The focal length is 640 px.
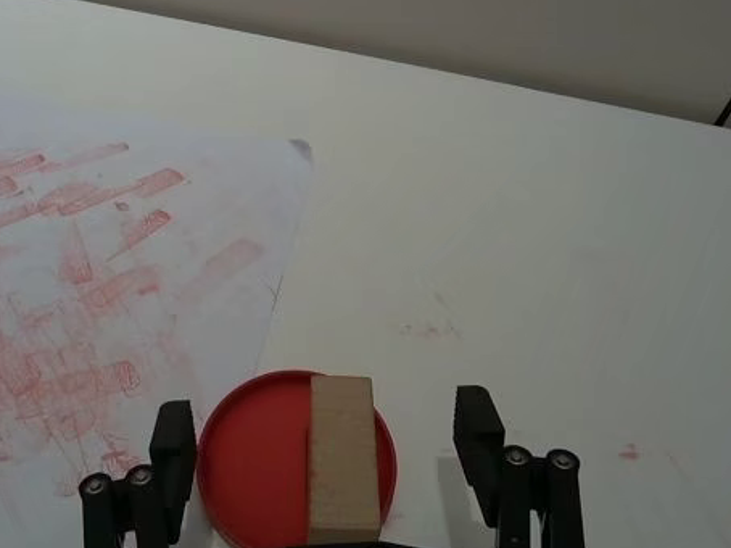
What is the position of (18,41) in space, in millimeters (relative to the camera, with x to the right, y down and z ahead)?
(-192, -129, 330)

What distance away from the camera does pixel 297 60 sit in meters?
0.354

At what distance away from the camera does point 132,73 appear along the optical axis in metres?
0.326

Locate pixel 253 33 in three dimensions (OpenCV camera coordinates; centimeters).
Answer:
(-7.2, -15.6, 39.8)

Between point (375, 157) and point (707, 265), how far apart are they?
159 mm

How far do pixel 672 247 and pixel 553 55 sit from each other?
0.151m

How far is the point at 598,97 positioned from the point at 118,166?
0.293 metres

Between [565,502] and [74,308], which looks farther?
[74,308]

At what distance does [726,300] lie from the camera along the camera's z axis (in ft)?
0.947

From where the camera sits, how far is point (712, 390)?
26.1 cm

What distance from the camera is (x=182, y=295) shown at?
247 mm

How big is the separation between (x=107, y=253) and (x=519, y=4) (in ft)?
0.894

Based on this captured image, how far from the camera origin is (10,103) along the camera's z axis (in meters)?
0.297

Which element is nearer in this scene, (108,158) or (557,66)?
(108,158)

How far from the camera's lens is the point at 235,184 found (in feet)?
0.939

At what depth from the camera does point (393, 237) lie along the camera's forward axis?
28.2 cm

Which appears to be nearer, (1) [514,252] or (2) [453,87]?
(1) [514,252]
